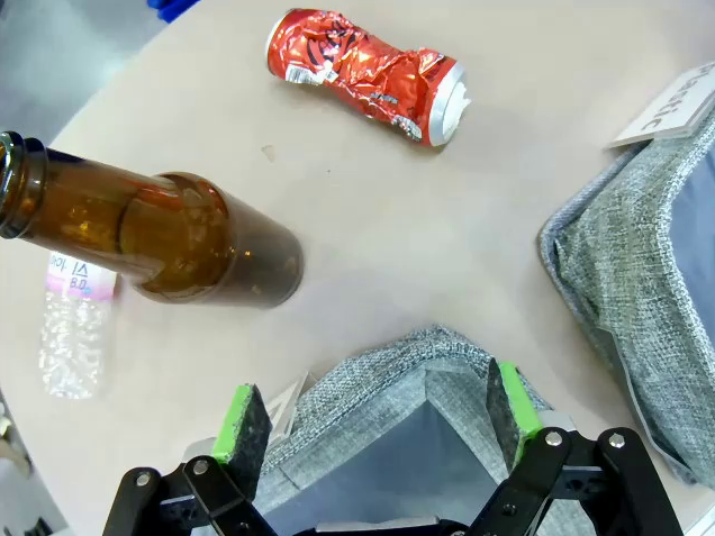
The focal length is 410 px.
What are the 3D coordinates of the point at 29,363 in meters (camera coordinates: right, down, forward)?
(-0.305, 0.087, 0.283)

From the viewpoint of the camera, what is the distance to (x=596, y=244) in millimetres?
175

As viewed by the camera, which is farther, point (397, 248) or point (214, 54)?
point (214, 54)

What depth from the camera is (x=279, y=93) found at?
0.27m

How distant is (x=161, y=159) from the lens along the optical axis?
0.913ft

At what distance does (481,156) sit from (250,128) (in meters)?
0.16

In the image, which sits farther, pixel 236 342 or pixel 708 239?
pixel 236 342

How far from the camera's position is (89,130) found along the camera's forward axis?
0.977 ft

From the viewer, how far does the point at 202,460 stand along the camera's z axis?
0.09 m

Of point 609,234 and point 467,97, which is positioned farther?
point 467,97

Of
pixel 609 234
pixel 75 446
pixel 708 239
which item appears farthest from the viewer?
pixel 75 446

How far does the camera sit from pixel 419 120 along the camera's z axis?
215 mm

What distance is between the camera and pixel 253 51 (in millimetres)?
278

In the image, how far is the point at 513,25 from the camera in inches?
9.83

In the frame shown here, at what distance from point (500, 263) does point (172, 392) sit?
0.771ft

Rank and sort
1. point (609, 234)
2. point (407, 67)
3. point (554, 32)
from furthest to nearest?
point (554, 32) → point (407, 67) → point (609, 234)

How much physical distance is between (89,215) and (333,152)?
0.18 m

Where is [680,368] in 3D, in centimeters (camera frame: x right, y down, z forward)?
(13.5, 4.1, 12.8)

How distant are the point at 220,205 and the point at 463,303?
0.15m

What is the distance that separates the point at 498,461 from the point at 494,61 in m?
0.26

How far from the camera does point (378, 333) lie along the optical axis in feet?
0.79

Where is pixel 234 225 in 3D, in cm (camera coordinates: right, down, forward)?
(-5.0, -1.7, 16.0)

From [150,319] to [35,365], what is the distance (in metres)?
0.15
